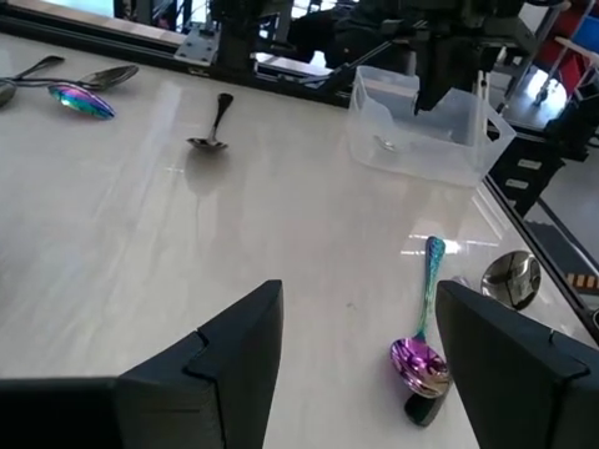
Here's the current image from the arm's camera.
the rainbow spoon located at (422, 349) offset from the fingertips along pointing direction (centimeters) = 14
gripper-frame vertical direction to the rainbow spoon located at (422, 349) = down
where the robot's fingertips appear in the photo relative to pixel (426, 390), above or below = above
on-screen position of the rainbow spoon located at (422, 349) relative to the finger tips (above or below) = below
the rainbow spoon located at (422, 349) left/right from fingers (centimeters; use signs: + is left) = -6
